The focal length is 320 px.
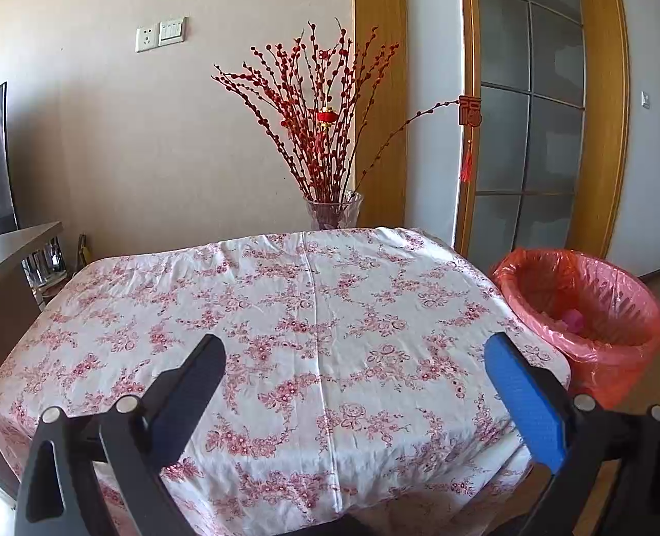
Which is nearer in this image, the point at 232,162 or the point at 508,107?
the point at 232,162

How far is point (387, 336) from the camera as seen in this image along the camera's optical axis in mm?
326

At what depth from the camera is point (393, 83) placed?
793 millimetres

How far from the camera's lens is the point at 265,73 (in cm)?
76.2

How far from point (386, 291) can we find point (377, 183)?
23.62 inches

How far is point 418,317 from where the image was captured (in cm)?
35.2

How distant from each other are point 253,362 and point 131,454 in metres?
0.248

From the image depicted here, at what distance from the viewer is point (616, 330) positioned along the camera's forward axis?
368 millimetres

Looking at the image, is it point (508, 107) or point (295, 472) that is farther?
point (508, 107)

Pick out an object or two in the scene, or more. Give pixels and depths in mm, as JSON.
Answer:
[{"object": "tablecloth", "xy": [307, 326], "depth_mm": 345}]

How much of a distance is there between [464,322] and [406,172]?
0.690 m

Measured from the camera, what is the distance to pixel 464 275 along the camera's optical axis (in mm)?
434

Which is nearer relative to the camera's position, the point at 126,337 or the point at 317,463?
the point at 317,463

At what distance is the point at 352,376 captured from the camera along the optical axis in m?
0.275

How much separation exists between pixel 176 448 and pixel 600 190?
1848 mm

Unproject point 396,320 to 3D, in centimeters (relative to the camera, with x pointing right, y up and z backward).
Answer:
(7.5, -6.0, -35.0)

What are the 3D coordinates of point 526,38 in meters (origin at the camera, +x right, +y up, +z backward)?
(0.898, 1.069, -0.964)

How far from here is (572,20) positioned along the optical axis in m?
0.879
